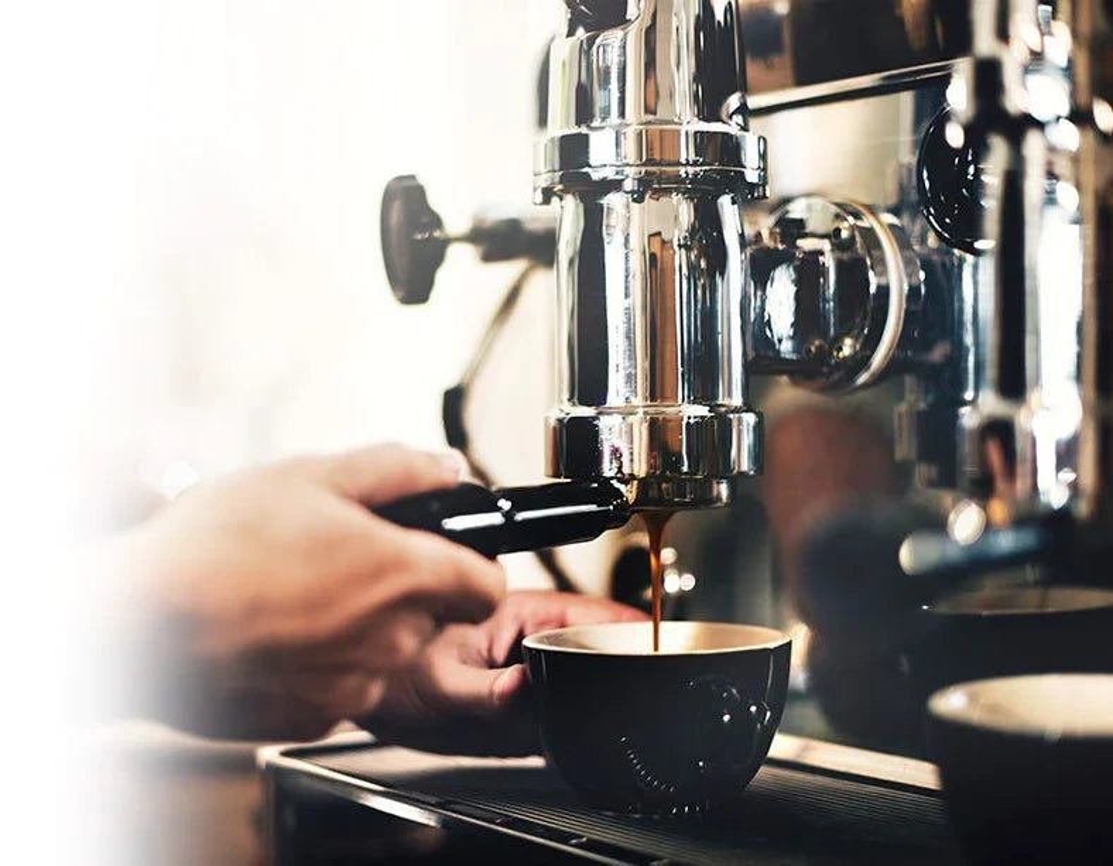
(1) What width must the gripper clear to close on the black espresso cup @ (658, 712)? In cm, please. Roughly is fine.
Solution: 8
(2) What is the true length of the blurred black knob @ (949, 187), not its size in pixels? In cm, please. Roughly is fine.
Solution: 5
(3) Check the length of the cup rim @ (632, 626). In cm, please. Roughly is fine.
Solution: 9
